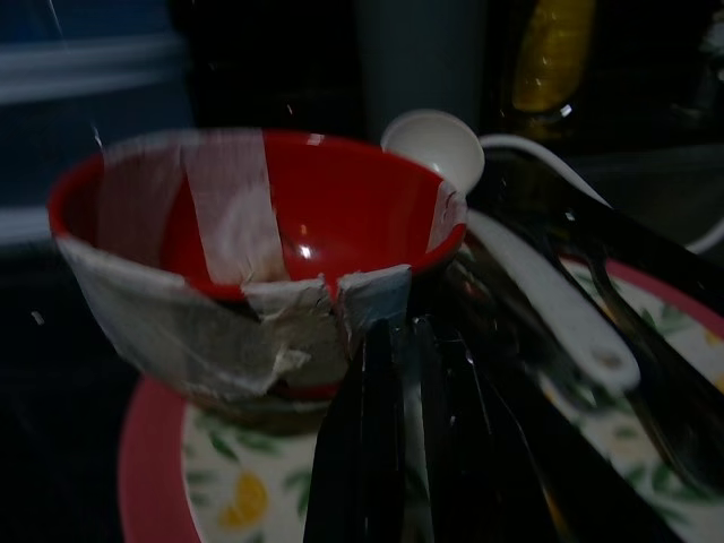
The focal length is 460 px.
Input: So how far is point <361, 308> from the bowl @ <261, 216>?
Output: ~10.5 centimetres.
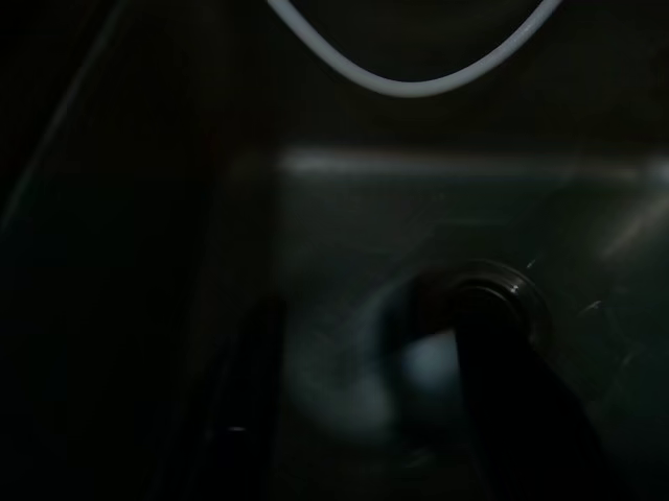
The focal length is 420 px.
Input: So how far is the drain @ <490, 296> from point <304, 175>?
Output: ~19.1 centimetres.
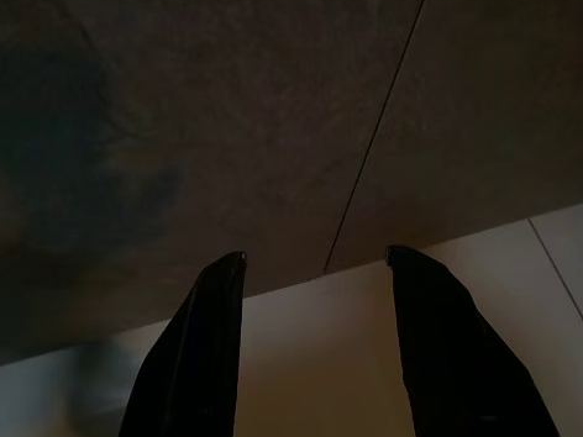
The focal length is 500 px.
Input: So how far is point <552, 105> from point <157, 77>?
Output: ~34.7 centimetres.
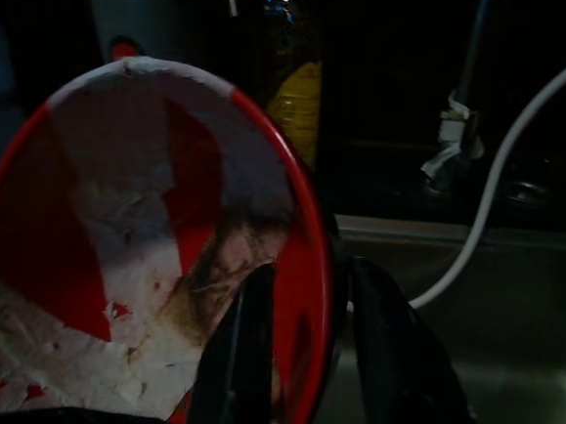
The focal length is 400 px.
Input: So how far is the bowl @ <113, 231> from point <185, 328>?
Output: ~5.8 centimetres.
